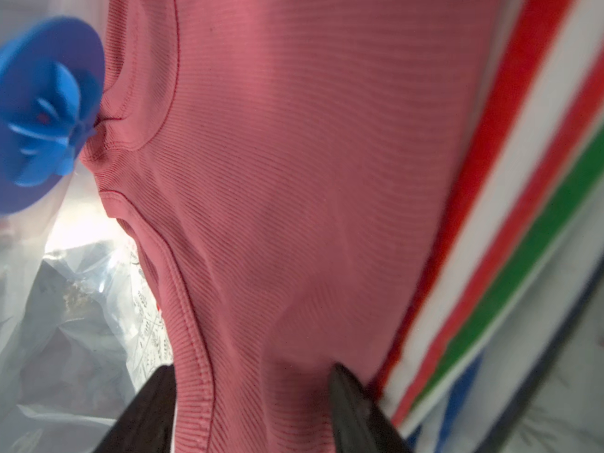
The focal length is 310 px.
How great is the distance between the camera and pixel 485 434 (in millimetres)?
86

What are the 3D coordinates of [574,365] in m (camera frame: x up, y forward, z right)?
(-0.027, 0.078, 0.057)

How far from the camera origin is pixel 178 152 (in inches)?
5.13

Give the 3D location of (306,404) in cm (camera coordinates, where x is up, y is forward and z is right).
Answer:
(-5.4, 10.6, 0.0)

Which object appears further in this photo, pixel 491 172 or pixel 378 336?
pixel 378 336

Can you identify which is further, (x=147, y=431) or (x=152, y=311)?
(x=152, y=311)

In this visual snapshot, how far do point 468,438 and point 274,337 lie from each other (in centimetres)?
5.7

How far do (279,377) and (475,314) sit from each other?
6.3cm

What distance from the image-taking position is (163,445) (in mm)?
84

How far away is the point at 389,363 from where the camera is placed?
0.092 meters

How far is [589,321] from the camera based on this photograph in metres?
0.075

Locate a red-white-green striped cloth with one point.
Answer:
(544, 176)

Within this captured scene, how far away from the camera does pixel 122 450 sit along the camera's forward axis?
0.197ft

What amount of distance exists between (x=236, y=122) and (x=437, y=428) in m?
0.101

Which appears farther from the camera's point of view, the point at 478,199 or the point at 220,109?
the point at 220,109

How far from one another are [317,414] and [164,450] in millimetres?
48

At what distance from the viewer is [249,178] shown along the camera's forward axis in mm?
106

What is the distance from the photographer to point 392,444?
7.1 cm
